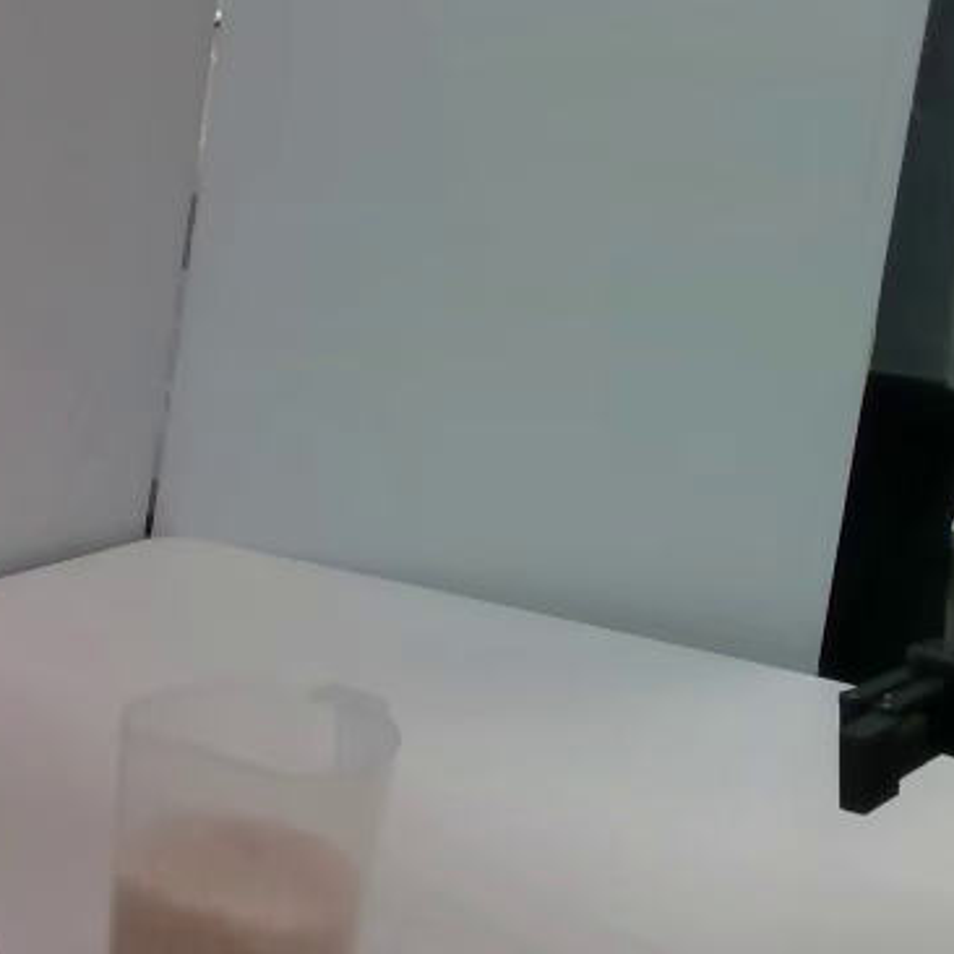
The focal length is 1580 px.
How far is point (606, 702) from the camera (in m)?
0.732
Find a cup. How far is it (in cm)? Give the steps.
Position in the image: (254, 785)
Edges: (118, 818), (381, 818)
Size in pixels = 381 - 118 = 263 px
Physical size ≈ 6.0 cm
Distance from the camera = focal length · physical size / size in pixels = 1580 · 6.0 / 263 = 36.0 cm
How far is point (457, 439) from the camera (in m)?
0.901
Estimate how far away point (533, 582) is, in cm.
89.6
